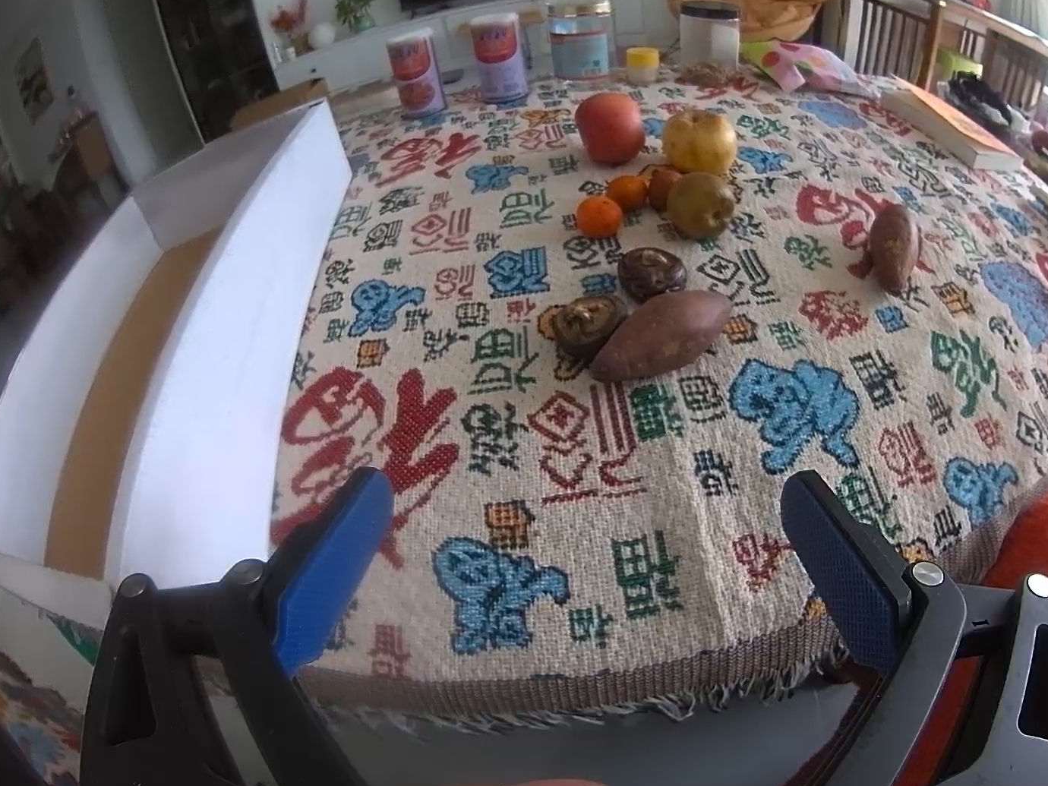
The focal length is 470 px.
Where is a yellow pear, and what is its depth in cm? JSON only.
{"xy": [699, 141], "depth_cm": 36.1}
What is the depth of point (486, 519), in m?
0.21
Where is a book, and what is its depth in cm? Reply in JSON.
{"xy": [951, 128], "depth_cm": 43.2}
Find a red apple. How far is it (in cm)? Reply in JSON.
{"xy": [610, 126], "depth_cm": 37.5}
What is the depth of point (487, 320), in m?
0.29
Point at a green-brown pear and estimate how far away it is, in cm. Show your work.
Pixel: (701, 204)
Edges: (665, 202), (734, 211)
Span in pixels = √((734 − 665)² + (211 − 202)²) = 70 px
Real span ≈ 4.9 cm
Distance from the camera = focal length × real span ÷ span in pixels = 470 × 4.9 ÷ 70 = 32.9 cm
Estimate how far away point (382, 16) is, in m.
2.24
